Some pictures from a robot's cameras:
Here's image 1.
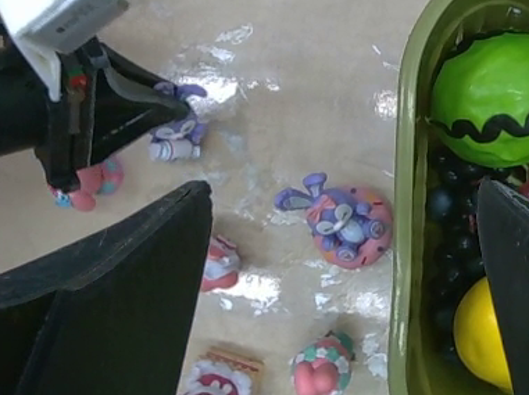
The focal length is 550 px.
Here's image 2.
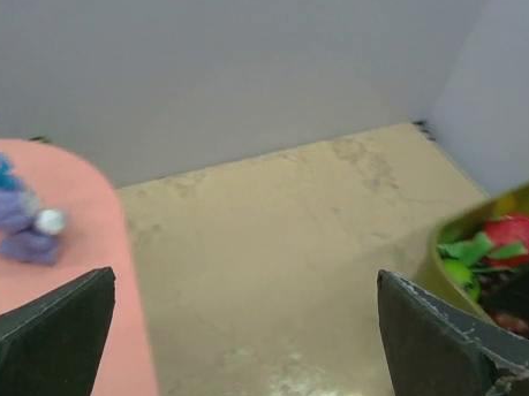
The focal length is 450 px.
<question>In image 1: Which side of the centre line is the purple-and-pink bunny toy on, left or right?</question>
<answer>right</answer>
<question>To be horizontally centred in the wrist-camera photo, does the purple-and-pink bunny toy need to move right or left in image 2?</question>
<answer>right</answer>
